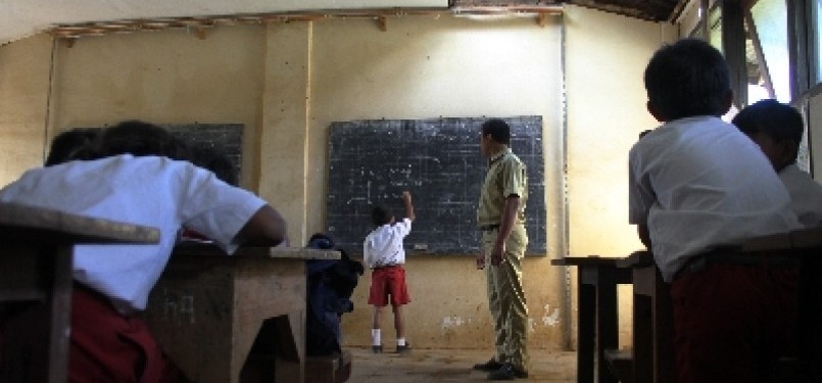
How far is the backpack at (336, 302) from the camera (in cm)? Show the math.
Opposite edges: (339, 249), (337, 354)
Actual size ≈ 34.8 cm
Size in pixels = √((339 − 337)² + (354 − 249)²) = 105 px
Focal length ≈ 700 px
Distance from the camera = focal length × actual size / size in pixels = 700 × 34.8 / 105 = 232.0 cm
